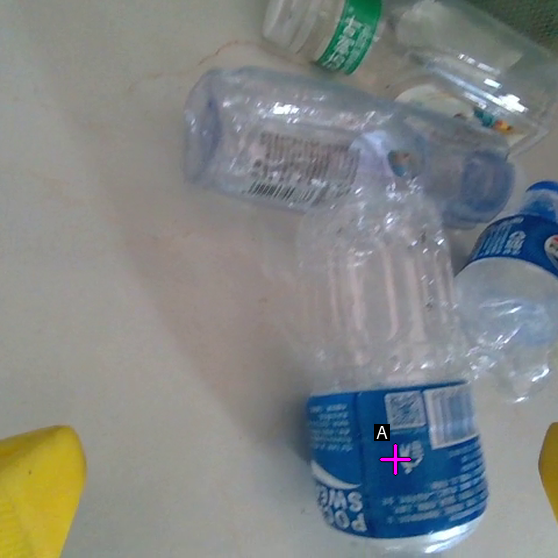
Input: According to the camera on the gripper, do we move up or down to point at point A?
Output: down
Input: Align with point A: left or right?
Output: right
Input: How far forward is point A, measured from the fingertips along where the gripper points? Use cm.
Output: 3.7
